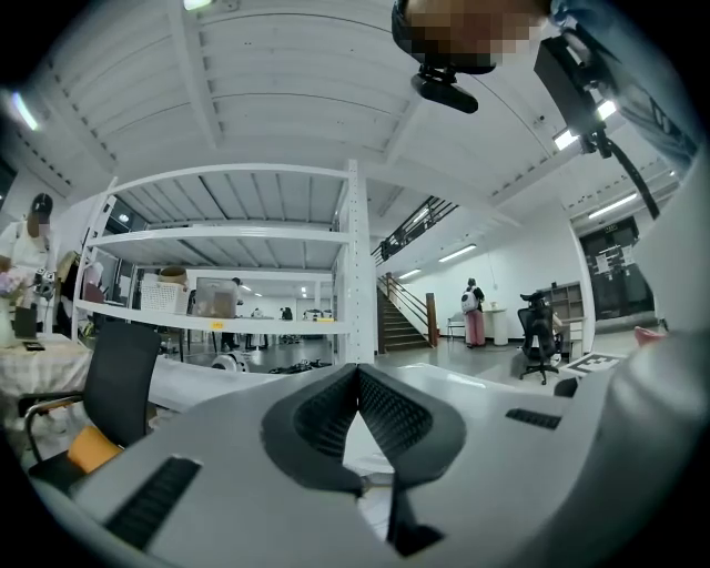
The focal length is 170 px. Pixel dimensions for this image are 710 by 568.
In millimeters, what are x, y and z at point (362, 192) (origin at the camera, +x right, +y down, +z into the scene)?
(62, -830, 1393)

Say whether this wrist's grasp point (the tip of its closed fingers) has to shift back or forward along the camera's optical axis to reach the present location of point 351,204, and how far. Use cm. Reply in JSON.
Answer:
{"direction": "forward", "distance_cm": 70.8}

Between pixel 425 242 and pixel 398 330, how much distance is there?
2.299m

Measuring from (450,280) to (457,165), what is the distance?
3.209 meters

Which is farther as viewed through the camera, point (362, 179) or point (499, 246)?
point (499, 246)

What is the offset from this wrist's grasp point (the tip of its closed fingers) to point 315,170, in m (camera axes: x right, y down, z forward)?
(-0.228, -0.690, 0.702)

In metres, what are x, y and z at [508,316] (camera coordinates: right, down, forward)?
(3.124, 0.653, 2.689)

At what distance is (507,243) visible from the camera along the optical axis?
2784 mm

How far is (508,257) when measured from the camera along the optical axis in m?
2.772

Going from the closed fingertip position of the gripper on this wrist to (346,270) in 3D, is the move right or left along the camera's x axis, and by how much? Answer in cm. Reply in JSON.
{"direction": "left", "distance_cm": 4.9}

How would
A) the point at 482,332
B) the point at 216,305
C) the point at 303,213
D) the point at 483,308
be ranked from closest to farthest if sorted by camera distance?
1. the point at 216,305
2. the point at 303,213
3. the point at 482,332
4. the point at 483,308

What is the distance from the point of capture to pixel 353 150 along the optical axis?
152.1 cm

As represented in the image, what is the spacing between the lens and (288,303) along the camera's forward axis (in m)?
5.911

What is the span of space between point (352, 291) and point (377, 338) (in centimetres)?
269.2

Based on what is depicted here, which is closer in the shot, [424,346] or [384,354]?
[384,354]

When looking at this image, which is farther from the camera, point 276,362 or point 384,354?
point 384,354

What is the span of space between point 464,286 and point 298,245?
4.309 meters

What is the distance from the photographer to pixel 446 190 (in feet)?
6.162

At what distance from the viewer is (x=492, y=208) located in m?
2.119

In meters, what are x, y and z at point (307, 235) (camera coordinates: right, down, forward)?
(-0.216, -0.224, 0.732)

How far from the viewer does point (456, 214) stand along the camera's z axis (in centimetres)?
286.3

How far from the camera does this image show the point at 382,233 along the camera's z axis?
6.090 m

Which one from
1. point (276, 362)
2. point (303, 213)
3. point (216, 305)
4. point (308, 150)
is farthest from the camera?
point (276, 362)

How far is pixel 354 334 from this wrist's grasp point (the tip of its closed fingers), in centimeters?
60.4

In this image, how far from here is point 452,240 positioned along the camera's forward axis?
374.1cm

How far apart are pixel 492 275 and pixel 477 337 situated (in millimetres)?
1438

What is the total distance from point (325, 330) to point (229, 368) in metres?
1.012
